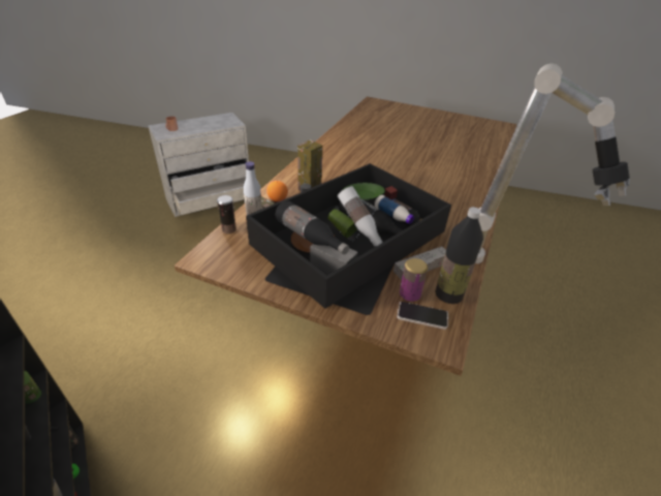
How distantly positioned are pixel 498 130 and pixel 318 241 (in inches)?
61.79

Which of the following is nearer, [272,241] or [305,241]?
[272,241]

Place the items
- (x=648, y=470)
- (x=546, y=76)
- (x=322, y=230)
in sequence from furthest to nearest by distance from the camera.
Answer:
(x=648, y=470) → (x=322, y=230) → (x=546, y=76)

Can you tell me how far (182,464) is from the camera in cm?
174.0

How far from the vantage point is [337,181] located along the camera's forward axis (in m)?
1.585

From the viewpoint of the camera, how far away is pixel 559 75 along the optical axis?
996mm

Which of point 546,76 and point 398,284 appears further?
point 398,284

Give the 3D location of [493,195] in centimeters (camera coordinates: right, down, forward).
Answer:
(49.2, -15.8, 124.8)

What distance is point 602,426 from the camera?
1.946 meters

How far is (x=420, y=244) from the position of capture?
1452 mm

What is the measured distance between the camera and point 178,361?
2.135m

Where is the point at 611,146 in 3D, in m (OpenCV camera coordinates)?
(0.727, -0.263, 1.065)

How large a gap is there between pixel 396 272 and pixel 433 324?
0.233 meters

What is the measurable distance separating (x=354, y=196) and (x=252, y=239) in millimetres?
374

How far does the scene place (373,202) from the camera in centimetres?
167.8

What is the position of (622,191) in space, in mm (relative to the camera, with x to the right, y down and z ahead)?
(801, -155, 1133)

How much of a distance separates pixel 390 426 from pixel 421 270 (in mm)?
1048

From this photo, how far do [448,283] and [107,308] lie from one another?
2.038 metres

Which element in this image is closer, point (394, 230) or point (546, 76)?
point (546, 76)

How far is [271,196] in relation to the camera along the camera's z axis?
162.1 centimetres

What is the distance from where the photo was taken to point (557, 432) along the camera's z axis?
1.913 meters

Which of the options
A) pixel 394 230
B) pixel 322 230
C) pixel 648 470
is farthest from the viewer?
pixel 648 470

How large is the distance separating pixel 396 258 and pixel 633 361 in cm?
177.4
